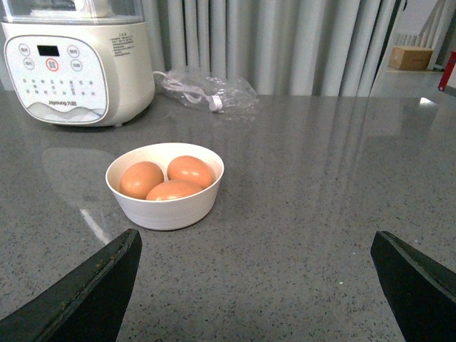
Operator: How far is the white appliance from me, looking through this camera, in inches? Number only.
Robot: 16.0
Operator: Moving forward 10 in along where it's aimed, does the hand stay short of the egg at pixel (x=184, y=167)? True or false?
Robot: false
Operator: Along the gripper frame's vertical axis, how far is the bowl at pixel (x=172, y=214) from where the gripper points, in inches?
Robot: 3.5 down
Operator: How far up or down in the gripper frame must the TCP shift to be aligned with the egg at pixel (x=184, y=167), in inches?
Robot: 3.1 down
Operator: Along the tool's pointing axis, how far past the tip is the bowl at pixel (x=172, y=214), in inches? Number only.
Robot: 5.1
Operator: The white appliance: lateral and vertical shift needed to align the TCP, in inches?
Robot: 8.9 left; 0.7 up
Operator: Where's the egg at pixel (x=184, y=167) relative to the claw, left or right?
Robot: left
